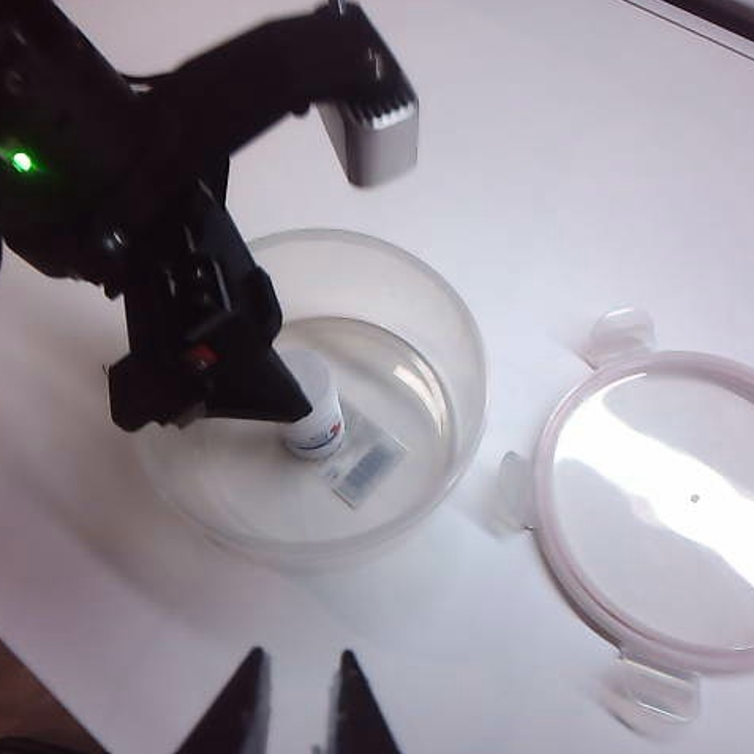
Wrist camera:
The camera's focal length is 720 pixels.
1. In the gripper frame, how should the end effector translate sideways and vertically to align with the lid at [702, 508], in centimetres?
Right: 16.7 centimetres, down: 15.6 centimetres.
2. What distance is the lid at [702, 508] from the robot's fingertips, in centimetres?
30.7 centimetres.
